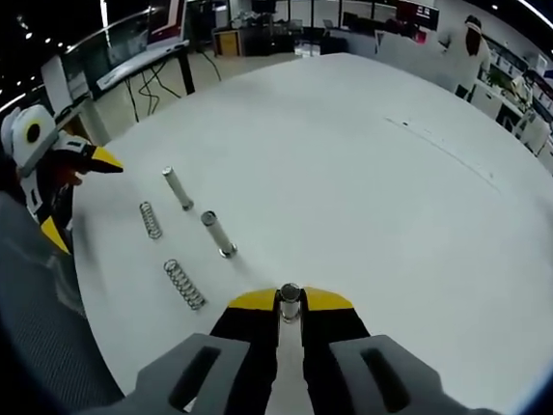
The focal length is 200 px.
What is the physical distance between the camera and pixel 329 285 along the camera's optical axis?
0.163 metres

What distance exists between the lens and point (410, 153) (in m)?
0.268

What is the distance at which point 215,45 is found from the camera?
3.591m

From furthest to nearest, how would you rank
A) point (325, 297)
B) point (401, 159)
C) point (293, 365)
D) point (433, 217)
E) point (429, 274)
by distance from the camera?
point (401, 159)
point (433, 217)
point (429, 274)
point (293, 365)
point (325, 297)

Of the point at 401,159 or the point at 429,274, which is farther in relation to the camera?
the point at 401,159

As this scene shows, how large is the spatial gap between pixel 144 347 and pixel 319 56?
1033 mm

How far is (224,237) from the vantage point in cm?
16.9

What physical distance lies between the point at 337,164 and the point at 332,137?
0.214 ft

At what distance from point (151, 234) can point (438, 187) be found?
14.88 inches

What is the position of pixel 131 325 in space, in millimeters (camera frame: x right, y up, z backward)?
(-144, -118, -139)

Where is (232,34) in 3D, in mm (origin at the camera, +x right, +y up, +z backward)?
(-1051, 3915, -3320)

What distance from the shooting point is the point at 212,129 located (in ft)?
1.093

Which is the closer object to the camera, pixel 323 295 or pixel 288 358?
pixel 323 295

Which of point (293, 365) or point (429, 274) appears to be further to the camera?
point (429, 274)

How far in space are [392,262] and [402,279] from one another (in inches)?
0.82

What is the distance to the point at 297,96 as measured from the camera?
1.315ft

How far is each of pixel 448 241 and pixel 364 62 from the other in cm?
87.6

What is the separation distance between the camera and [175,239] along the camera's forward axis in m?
0.199

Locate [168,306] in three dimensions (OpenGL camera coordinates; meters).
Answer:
(-0.101, -0.092, -0.155)

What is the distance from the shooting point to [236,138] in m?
0.308

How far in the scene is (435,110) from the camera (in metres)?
0.392

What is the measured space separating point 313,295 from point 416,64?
3.787ft

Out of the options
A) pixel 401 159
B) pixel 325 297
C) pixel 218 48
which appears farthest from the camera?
pixel 218 48
